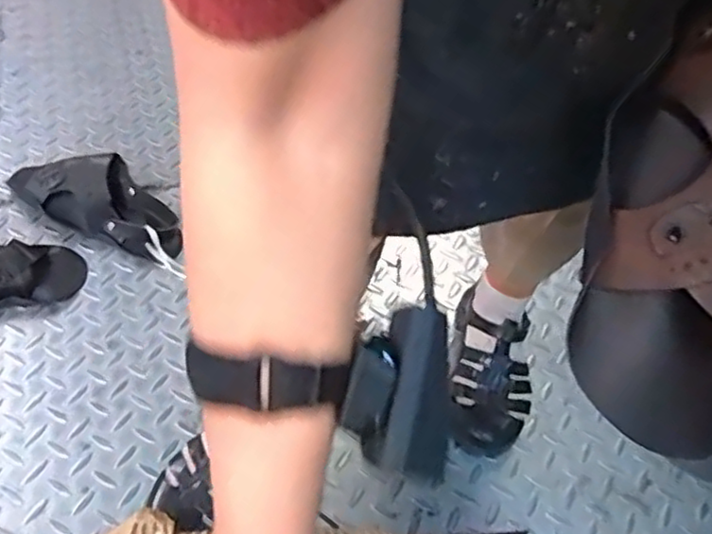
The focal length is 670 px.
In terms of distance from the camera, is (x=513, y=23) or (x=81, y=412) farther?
(x=81, y=412)

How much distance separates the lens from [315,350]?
10.10 inches

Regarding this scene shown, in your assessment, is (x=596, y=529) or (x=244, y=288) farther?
(x=596, y=529)

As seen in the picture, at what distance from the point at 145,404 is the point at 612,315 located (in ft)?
1.756

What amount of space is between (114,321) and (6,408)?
0.161 meters

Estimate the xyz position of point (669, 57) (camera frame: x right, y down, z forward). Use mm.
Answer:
(156, -108, 370)

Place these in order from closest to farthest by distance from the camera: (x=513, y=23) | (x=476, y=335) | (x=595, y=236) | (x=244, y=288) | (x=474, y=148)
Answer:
(x=244, y=288) < (x=595, y=236) < (x=513, y=23) < (x=474, y=148) < (x=476, y=335)

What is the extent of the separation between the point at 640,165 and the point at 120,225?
664 mm

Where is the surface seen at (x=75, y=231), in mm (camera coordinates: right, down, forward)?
(-383, -49, 856)

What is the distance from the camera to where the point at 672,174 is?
13.70 inches

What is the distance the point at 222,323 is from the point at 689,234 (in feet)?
0.710

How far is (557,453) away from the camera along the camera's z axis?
80.3 cm

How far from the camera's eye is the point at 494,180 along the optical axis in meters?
0.527

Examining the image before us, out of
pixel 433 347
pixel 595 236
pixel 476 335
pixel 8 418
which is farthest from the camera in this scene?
pixel 476 335

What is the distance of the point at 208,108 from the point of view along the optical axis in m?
0.223

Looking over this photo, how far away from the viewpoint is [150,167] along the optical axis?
97.9cm

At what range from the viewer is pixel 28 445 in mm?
660

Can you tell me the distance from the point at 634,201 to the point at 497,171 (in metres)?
0.176

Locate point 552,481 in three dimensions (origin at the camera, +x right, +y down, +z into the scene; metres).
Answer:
(0.207, 0.234, 0.781)

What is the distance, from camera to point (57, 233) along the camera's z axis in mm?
851

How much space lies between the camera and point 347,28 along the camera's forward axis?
0.214m

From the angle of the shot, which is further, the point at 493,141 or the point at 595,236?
the point at 493,141

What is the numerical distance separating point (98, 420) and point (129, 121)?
540mm
